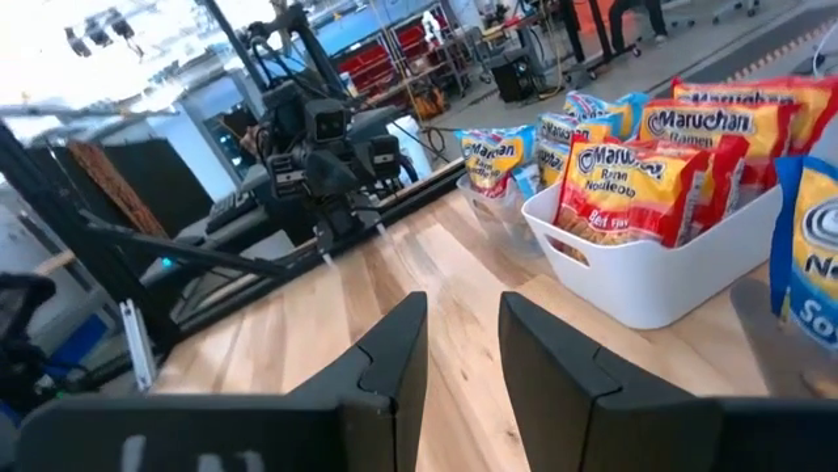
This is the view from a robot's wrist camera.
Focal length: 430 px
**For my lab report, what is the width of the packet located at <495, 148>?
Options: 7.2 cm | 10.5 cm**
7.2 cm

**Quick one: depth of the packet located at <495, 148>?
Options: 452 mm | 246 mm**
452 mm

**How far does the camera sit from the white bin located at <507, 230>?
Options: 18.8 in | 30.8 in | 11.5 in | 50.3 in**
18.8 in

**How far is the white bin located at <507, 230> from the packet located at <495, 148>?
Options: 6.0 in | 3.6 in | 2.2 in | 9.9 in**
3.6 in

